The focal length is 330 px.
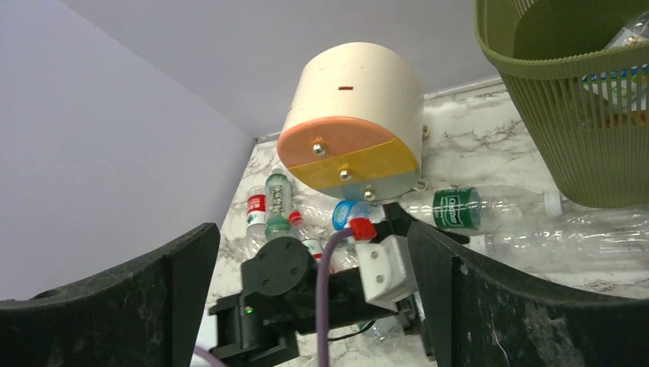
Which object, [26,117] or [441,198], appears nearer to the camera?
[441,198]

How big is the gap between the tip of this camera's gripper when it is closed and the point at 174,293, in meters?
0.063

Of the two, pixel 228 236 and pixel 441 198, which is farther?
pixel 228 236

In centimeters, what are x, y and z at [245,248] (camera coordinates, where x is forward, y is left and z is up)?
(86.3, 21.3, -16.2)

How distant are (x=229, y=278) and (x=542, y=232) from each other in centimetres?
69.1

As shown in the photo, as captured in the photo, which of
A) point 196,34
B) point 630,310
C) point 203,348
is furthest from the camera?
point 196,34

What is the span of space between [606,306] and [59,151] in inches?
37.34

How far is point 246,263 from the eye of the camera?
304 millimetres

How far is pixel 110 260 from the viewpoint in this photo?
2.479 ft

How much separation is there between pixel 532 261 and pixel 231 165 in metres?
0.878

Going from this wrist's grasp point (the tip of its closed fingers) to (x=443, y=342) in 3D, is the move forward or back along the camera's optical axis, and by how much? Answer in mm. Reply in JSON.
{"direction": "back", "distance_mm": 43}

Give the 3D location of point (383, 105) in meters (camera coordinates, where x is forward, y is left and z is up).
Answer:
(0.484, -0.083, 0.118)

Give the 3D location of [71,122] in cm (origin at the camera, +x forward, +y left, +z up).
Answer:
(75.8, 59.1, 14.6)

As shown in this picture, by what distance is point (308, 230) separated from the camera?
2.376 ft

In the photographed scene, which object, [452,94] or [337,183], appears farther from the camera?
[452,94]

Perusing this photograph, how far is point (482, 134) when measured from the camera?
592 mm

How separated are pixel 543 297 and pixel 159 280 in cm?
9.6

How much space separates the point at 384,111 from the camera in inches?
18.86

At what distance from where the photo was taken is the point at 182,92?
0.967m

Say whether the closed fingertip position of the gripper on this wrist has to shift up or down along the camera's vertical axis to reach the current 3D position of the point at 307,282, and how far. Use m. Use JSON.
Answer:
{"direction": "down", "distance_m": 0.064}

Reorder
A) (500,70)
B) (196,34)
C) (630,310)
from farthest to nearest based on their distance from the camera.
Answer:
(196,34) → (500,70) → (630,310)

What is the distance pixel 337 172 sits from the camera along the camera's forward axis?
57.0cm

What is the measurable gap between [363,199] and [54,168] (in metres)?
0.685

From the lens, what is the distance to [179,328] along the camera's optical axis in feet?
0.353

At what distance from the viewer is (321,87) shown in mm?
513

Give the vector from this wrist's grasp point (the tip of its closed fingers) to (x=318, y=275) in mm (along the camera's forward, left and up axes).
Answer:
(135, 0, -59)

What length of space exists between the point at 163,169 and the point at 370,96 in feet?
2.212
